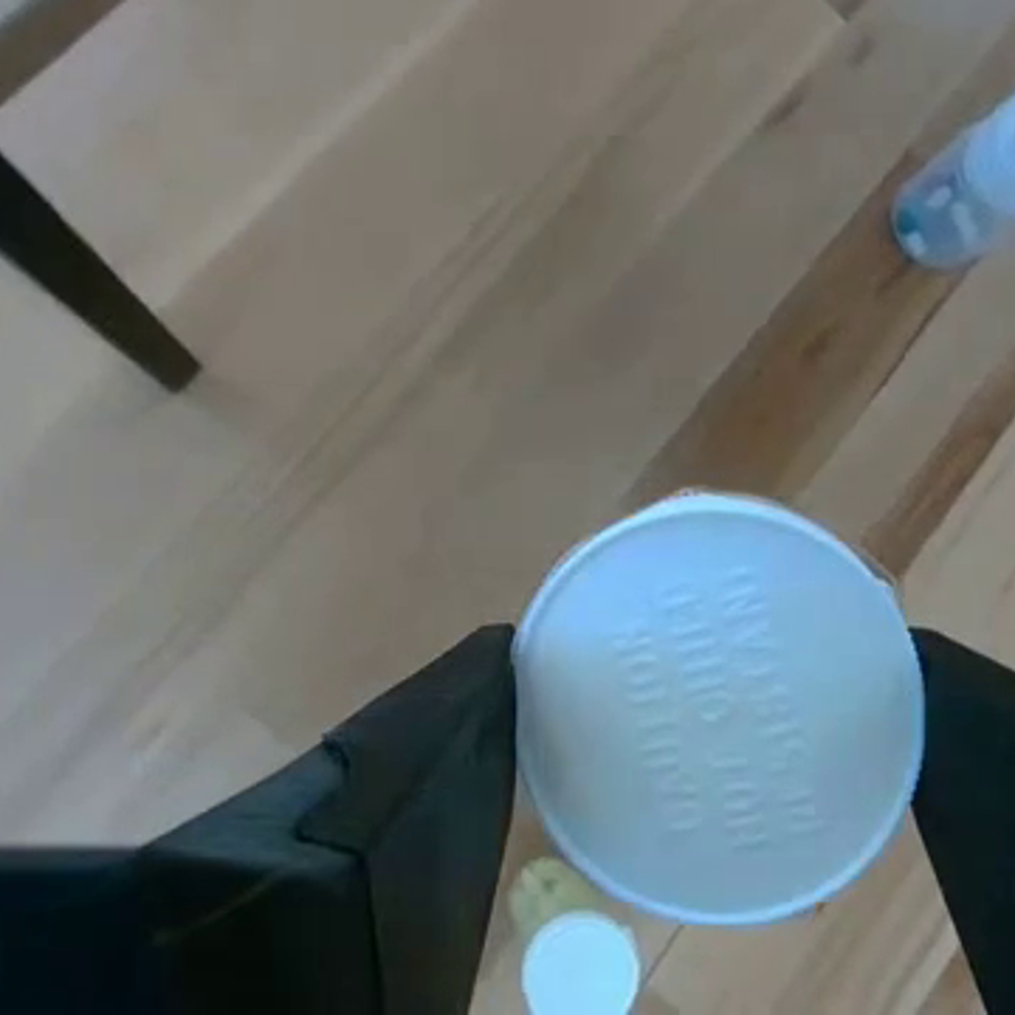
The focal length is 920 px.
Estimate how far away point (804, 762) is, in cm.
9.9
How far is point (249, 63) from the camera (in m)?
0.276
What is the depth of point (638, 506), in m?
0.293
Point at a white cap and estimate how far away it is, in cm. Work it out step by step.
Location: (720, 678)
Edge pixels: (709, 493), (731, 924)
Size in pixels = √((731 - 709)² + (924 - 493)²) = 432 px
Real size ≈ 4.7 cm
Distance = focal length × real size / size in pixels = 920 × 4.7 / 432 = 10.0 cm
